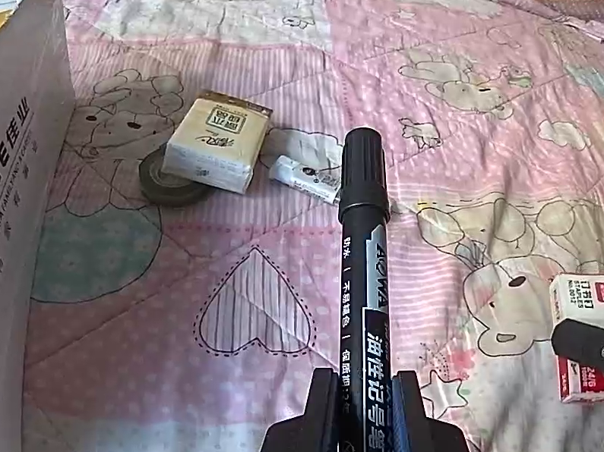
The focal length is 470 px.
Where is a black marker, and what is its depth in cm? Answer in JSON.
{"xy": [362, 280], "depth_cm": 13.1}
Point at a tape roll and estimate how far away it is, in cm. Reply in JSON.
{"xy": [170, 185], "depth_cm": 26.9}
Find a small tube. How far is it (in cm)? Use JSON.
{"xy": [303, 177], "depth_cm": 29.5}
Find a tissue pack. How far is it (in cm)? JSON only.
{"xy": [217, 141], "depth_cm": 26.6}
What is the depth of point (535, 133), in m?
0.405
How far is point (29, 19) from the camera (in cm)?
18.6
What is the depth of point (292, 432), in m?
0.096
